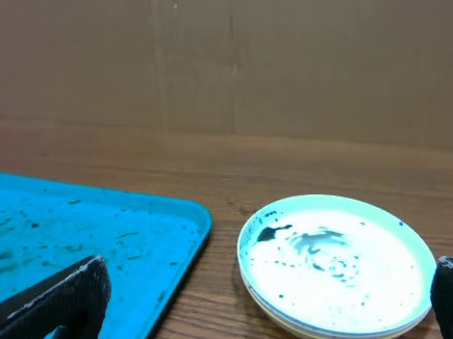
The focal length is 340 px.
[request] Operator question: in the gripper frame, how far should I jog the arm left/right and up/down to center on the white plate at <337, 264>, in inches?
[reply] Right 2.6 in, down 6.5 in.
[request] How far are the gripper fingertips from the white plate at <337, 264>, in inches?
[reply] 9.9 in.
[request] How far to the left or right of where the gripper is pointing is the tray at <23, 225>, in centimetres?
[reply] Left 28.5 cm.
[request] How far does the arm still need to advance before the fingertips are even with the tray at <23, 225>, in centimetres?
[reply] 24.2 cm.
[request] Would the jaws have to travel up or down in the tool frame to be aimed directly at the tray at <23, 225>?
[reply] Down.
